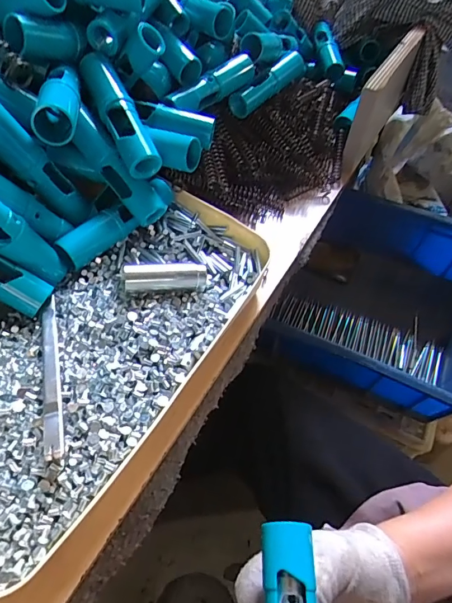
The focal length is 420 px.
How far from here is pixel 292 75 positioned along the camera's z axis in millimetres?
525

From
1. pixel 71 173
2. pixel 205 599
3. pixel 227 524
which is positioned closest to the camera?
pixel 71 173

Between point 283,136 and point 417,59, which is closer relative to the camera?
point 283,136

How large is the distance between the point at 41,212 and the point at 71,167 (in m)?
0.060

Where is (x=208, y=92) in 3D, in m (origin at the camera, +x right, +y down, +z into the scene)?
(-0.018, -0.220, 0.440)

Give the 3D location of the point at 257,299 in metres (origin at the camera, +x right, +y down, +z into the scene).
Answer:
(0.030, -0.002, 0.400)

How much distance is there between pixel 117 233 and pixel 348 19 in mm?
493

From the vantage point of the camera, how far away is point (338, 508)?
0.444m

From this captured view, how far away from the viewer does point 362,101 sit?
0.469 meters

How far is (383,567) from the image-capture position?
0.291 m

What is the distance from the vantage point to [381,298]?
791 mm

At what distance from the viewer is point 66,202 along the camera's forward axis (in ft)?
1.208

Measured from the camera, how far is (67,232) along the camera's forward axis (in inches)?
14.61

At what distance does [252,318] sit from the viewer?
388mm

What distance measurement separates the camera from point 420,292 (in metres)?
0.778

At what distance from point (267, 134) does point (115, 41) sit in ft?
0.652

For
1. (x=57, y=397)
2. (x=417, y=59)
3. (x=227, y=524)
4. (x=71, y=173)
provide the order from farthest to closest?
1. (x=227, y=524)
2. (x=417, y=59)
3. (x=71, y=173)
4. (x=57, y=397)

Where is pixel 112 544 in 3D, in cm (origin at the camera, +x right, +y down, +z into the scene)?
(-7.5, 16.0, 27.5)

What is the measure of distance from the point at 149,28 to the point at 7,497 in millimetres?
384

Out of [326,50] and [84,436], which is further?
[326,50]

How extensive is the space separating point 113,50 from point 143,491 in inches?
14.77

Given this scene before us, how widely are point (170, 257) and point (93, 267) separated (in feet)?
0.224

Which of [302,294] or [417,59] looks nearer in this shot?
[417,59]
